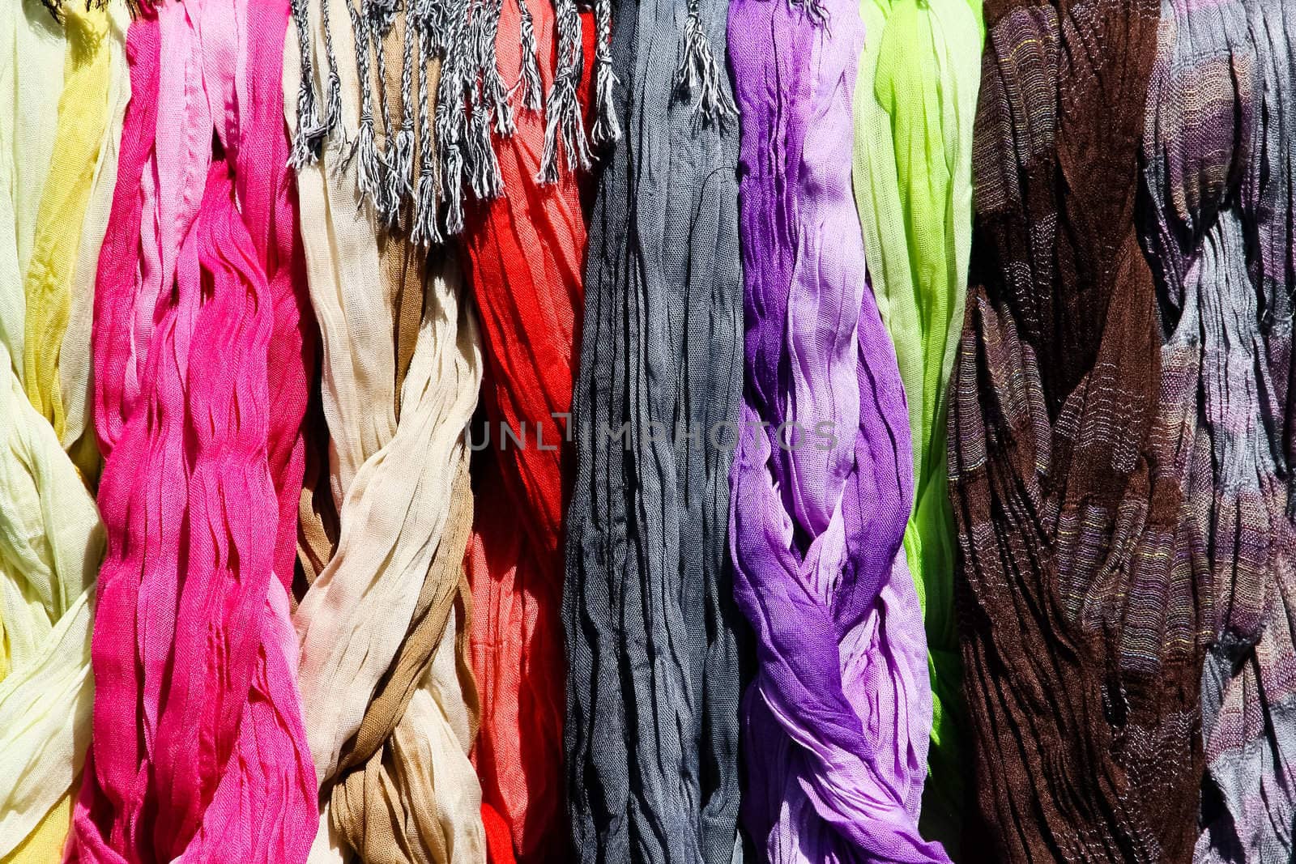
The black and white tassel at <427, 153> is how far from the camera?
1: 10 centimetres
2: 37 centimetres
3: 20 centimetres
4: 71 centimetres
4
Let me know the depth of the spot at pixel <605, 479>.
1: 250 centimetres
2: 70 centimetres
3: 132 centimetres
2
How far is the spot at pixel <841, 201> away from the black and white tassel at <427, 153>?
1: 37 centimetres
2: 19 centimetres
2
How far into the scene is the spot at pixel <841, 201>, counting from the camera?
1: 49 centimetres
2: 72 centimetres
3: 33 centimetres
2
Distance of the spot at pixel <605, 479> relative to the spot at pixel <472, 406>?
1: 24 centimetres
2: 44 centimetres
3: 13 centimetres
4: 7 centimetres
4
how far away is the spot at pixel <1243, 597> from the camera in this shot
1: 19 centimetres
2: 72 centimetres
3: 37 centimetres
2
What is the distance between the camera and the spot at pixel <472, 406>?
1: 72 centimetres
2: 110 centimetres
1
